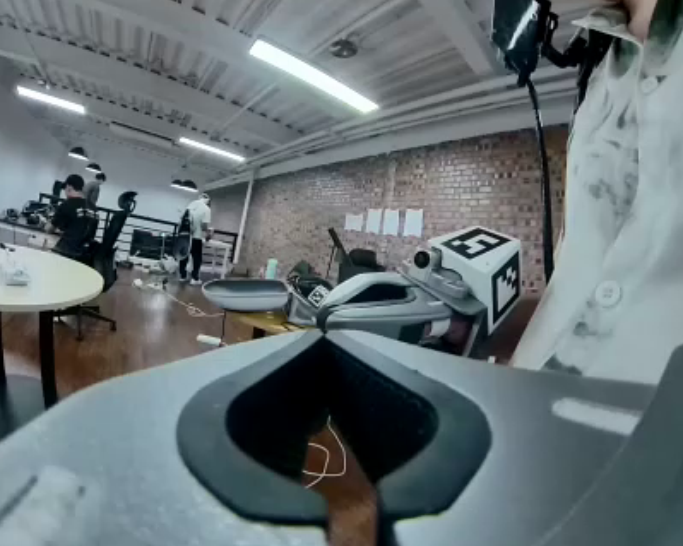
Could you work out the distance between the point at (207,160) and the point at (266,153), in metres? Roughly 1.52m.
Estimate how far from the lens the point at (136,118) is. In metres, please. Roughly 3.42m.
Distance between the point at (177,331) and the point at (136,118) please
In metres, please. Roughly 4.24m.
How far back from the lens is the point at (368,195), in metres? Roughly 3.11m.
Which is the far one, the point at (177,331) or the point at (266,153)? The point at (266,153).
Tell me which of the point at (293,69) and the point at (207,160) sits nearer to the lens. The point at (293,69).
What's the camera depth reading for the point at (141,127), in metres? Roughly 3.54m.
